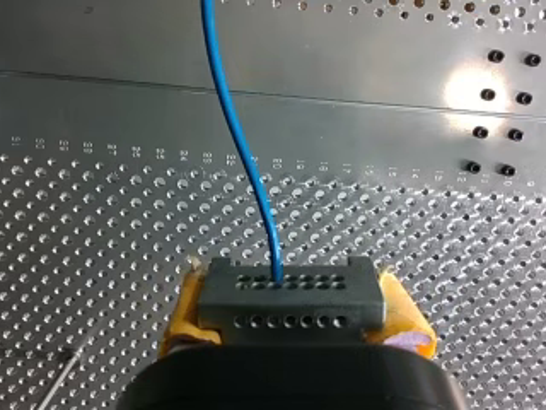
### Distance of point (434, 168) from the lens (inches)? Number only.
17.3

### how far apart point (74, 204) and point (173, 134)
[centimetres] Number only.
10.8

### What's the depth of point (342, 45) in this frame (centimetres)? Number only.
41.2

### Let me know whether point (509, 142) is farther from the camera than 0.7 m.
no

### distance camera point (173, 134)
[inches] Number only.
17.1

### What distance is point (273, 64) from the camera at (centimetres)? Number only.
41.7

